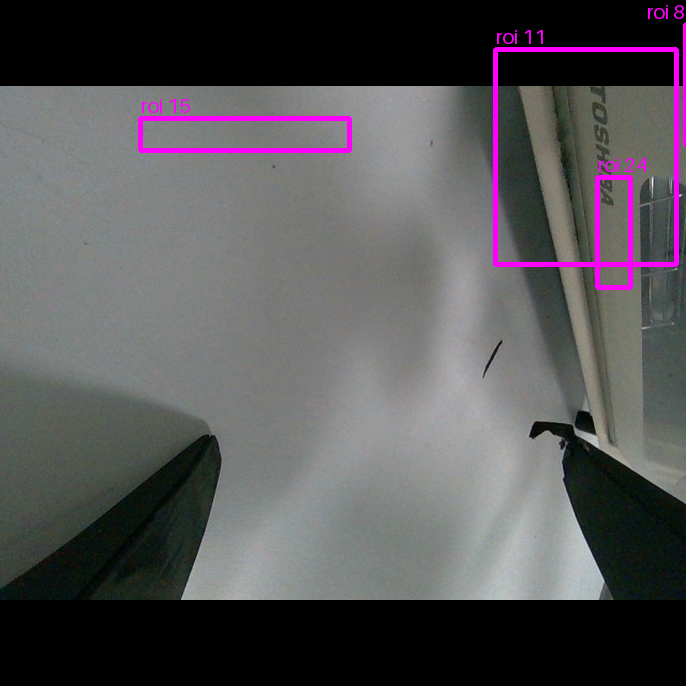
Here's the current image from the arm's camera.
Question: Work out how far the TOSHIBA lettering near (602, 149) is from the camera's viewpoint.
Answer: 12.5 cm

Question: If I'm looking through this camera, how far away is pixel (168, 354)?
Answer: 8.7 cm

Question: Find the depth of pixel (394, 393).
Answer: 14.7 cm

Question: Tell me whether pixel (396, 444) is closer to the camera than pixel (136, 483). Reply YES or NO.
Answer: NO

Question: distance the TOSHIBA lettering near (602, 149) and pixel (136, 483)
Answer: 15.1 cm

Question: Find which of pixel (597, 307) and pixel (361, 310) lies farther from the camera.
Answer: Pixel (597, 307)

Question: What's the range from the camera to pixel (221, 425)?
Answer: 9.8 cm

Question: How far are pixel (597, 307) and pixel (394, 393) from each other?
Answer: 11.6 cm

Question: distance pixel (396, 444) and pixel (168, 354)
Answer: 9.2 cm

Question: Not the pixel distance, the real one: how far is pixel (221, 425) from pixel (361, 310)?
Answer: 5.2 cm

